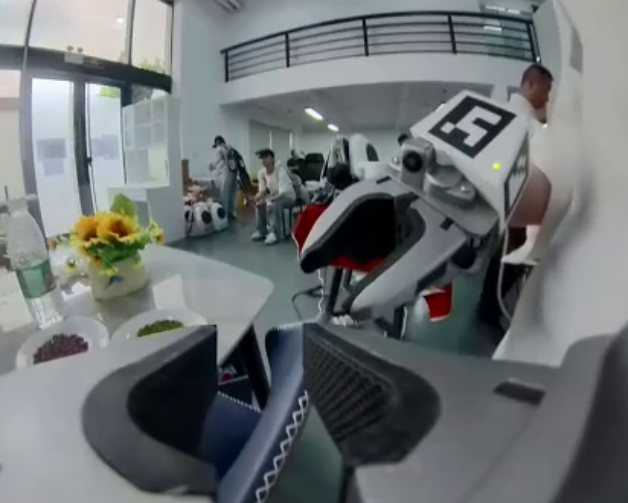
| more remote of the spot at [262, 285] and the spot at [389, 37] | The spot at [389, 37] |
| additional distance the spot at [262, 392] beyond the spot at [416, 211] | 1.3 ft |
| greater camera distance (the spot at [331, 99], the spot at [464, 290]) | The spot at [331, 99] |
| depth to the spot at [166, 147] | 7.5 ft |
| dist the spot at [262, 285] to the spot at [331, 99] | 18.4 ft |
